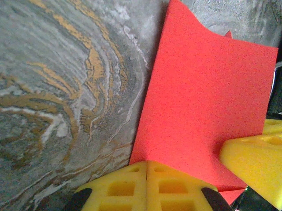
Is the spot at column 69, row 115 farther from the camera than the spot at column 257, row 151, or is it the other way around?
A: the spot at column 69, row 115
B: the spot at column 257, row 151
=> B
Distance of the sheet near column 198, row 97 from the lens?
A: 21 centimeters
B: 14 centimeters
C: 30 centimeters
D: 10 centimeters
=> D
Identify whichever of the spot at column 263, row 65 and the spot at column 167, row 94 lies farther from the camera.
A: the spot at column 167, row 94
B: the spot at column 263, row 65
=> B
How far is it from the spot at column 257, row 151 over to the sheet near column 198, row 97?
A: 4 centimeters
B: 9 centimeters
=> A
How far from the camera would you say the spot at column 181, row 134 is?
A: 6 centimeters
B: 10 centimeters
C: 15 centimeters
=> B
How far off is the spot at column 203, row 55 from whoever took this picture?
A: 20 centimeters
B: 2 centimeters
C: 9 centimeters
D: 4 centimeters
=> C
Length of the straight line joining the spot at column 263, row 65 and the spot at column 167, row 94?
A: 5 centimeters
B: 11 centimeters
C: 3 centimeters
D: 7 centimeters
=> D
Camera-to-spot at column 91, row 181 range?
A: 11 centimeters
B: 3 centimeters
C: 7 centimeters
D: 4 centimeters
=> C
